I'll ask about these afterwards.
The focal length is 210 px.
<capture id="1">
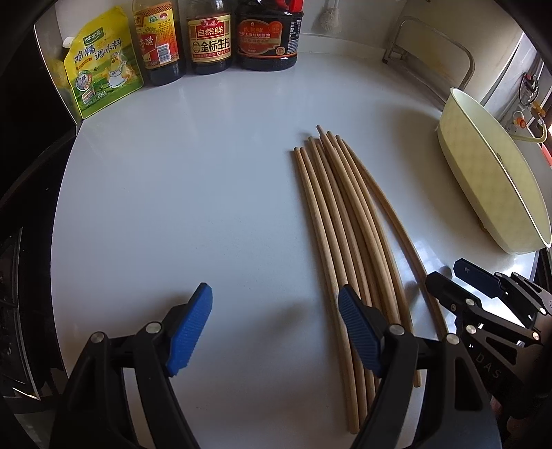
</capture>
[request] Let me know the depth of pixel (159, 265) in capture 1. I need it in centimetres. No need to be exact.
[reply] ~13 centimetres.
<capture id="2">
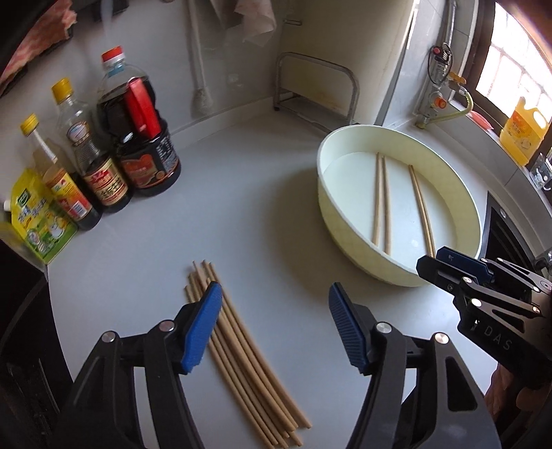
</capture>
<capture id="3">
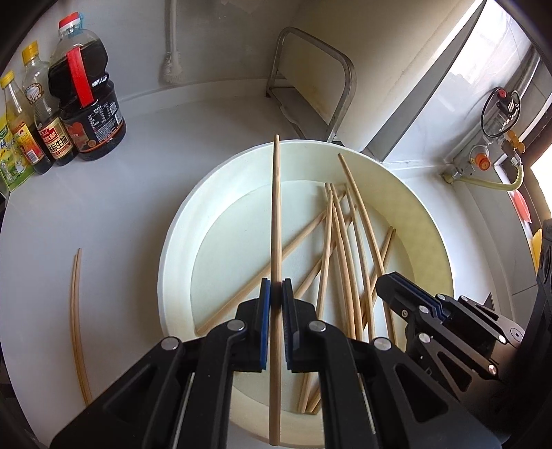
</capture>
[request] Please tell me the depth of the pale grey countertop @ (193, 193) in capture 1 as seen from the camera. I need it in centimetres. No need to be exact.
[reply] ~16 centimetres.
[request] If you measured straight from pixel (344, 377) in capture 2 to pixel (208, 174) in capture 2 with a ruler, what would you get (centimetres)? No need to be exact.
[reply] ~37 centimetres.
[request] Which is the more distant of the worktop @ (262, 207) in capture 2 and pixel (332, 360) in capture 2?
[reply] The worktop @ (262, 207) in capture 2.
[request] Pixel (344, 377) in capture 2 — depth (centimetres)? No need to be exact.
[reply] ~19 centimetres.
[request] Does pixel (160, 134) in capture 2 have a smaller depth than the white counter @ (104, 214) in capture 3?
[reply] No.
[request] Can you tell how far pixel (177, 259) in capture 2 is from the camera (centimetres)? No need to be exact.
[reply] ~27 centimetres.
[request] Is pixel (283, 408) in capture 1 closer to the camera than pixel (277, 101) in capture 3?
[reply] Yes.
